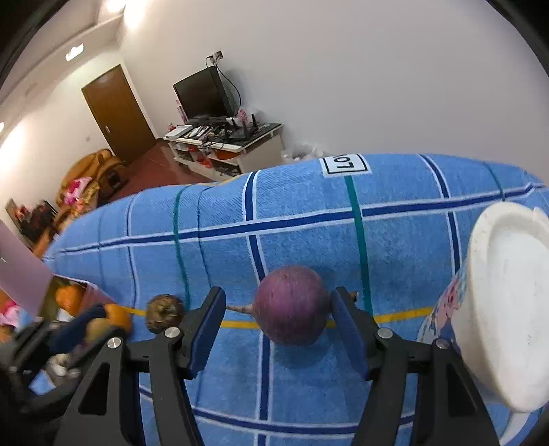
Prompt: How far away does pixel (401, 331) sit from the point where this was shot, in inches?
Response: The depth is 4.7 in.

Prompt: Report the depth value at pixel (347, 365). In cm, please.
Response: The camera is 11.6 cm from pixel (347, 365).

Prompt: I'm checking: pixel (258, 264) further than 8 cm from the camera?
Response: Yes.

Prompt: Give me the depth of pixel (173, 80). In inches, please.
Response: Roughly 66.5 in.

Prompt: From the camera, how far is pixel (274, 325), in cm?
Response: 10.8 cm or so.

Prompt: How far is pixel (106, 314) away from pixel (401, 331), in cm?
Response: Best guess: 25.8 cm.

